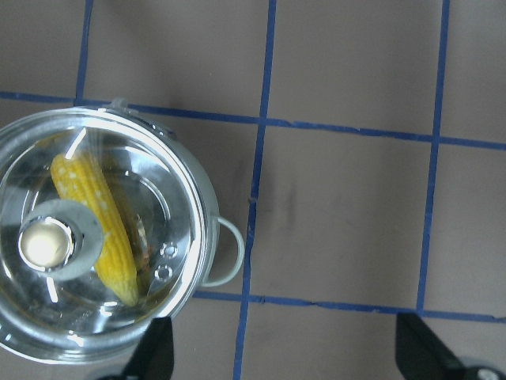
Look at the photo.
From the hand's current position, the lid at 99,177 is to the left.
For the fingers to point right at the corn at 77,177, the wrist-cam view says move up.
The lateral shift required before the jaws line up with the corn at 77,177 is 197 millimeters left.
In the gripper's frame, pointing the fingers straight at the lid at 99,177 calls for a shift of 180 millimeters left and 44 millimeters up.
